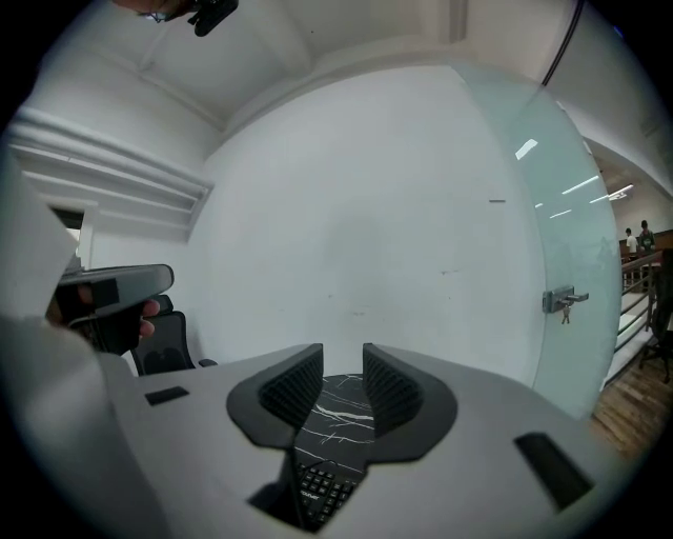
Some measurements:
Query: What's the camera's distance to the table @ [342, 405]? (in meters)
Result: 0.425 meters
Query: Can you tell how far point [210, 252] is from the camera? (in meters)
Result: 1.010 meters
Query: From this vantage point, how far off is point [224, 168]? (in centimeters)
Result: 101.0 centimeters
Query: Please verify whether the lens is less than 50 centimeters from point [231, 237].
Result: no
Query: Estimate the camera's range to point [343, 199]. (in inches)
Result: 26.3 inches
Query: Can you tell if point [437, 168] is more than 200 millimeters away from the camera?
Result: yes
